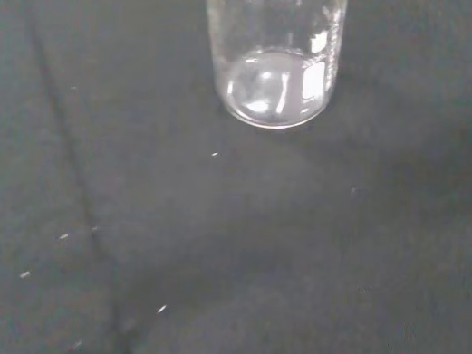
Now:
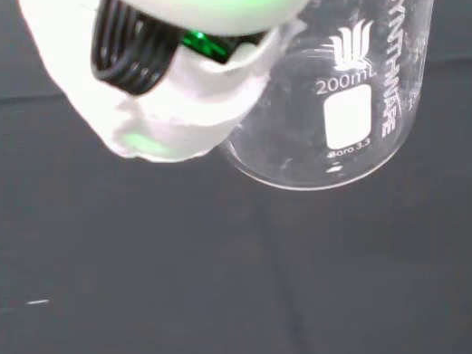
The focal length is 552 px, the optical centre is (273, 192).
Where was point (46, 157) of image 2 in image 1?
out of view
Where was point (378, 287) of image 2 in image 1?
[126, 17]
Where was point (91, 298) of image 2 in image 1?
out of view
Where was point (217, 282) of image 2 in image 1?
out of view
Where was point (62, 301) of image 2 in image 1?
out of view
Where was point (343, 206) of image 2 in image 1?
out of view
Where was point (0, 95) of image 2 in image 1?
out of view
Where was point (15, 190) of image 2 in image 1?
out of view
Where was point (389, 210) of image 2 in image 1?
out of view
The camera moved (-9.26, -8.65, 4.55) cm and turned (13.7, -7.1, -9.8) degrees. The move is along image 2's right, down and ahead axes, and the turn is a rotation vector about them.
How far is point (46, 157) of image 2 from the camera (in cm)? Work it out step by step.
Match in image 1: out of view, so can't triangulate
Estimated depth ≈ 38.5 cm
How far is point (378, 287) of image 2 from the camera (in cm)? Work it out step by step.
Match in image 1: (126, 17)
Lens distortion: small
Corrected for the turn = (126, 17) rotated by (-13.7, 7.1, 9.8) degrees = (221, 141)
Disparity in x = 221 - 378 = -157 px
Pixels from centre = 221 - 273 = -52 px
Depth = (focal length · move right - pixels from centre · move ahead) / disparity = (552 · (-9.26) - (-52) · 4.55) / (-157) = (-5111.52 - (-236.6)) / (-157) = -4874.92 / (-157) = 31.1 cm
